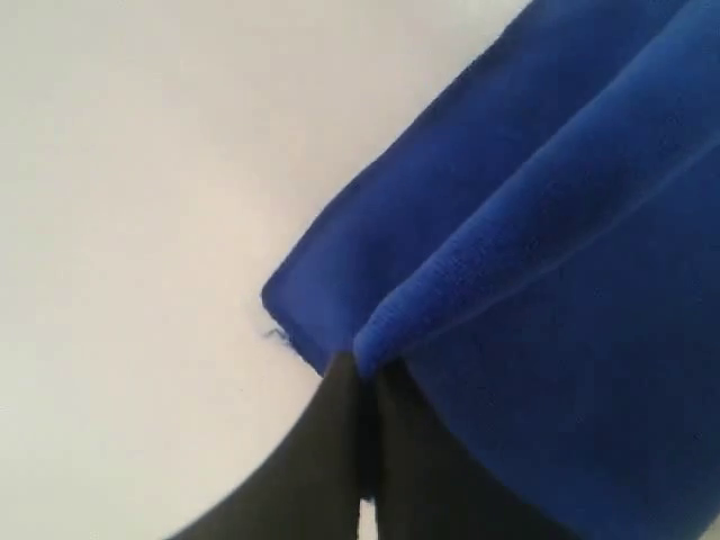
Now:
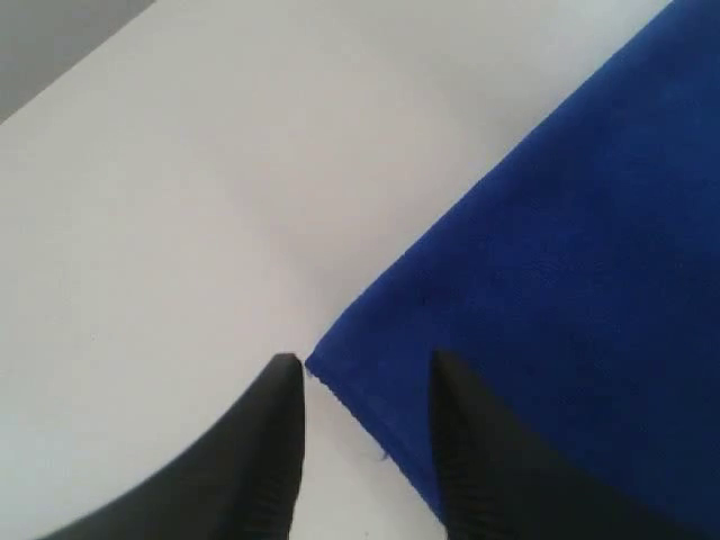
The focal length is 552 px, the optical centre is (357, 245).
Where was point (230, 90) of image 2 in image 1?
[104, 18]
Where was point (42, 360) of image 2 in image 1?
out of view
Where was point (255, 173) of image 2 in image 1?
[134, 99]
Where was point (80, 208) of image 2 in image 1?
out of view
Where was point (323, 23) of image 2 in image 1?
out of view
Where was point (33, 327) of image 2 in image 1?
out of view
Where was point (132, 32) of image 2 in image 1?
out of view
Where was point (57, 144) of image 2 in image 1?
out of view
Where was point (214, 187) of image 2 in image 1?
[95, 112]
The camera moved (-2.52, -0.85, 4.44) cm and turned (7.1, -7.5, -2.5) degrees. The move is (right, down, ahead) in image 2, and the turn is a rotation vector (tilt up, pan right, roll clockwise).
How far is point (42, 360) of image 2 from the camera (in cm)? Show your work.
In image 1: out of view, so can't triangulate
Depth ≈ 25.6 cm
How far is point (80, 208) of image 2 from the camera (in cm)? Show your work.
In image 1: out of view, so can't triangulate
Depth ≈ 28.7 cm
